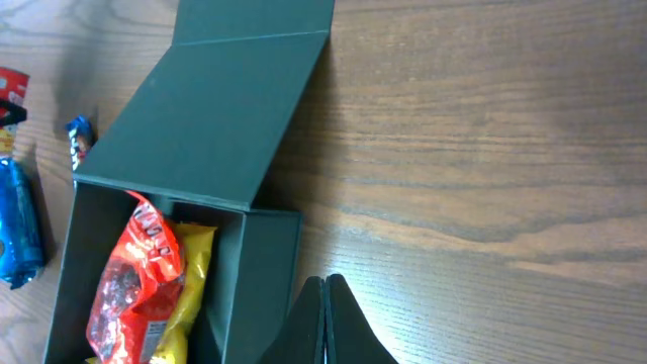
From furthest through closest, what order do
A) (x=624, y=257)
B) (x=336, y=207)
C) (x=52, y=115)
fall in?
(x=52, y=115) > (x=336, y=207) > (x=624, y=257)

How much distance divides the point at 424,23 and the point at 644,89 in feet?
0.492

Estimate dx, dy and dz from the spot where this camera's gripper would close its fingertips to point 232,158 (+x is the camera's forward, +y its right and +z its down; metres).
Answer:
(0.147, -0.065, -0.051)

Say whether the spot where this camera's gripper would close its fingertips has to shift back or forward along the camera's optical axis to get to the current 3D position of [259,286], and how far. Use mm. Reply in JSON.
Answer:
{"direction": "forward", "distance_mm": 145}

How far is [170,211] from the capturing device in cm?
34.7

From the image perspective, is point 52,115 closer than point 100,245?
No

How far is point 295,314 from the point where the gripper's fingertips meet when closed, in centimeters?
2.7

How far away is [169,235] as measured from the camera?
0.880 ft

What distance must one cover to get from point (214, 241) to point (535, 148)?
0.282m

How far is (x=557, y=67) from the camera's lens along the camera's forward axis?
22.3cm

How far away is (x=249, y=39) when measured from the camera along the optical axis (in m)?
0.327

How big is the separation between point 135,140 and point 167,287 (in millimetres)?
133

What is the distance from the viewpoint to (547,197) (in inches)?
8.57

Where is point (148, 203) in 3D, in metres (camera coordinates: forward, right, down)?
(0.292, -0.154, 0.021)

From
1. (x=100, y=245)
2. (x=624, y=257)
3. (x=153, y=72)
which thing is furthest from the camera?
(x=153, y=72)

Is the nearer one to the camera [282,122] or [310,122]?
[282,122]

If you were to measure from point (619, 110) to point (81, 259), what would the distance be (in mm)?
442

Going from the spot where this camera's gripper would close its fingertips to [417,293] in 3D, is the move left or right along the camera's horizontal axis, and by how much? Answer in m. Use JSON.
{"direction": "right", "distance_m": 0.072}

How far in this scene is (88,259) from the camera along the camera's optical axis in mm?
310

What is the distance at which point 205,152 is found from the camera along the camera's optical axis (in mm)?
255

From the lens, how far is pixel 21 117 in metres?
0.381

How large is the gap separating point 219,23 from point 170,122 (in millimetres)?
132

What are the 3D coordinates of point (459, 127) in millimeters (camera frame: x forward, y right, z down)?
(244, 104, -39)

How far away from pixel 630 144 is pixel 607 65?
0.176ft

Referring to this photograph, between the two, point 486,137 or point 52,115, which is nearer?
point 486,137

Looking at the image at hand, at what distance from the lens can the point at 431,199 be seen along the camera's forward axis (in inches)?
9.73

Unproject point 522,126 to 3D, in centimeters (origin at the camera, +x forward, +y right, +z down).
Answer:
(22.8, 14.1, -3.7)
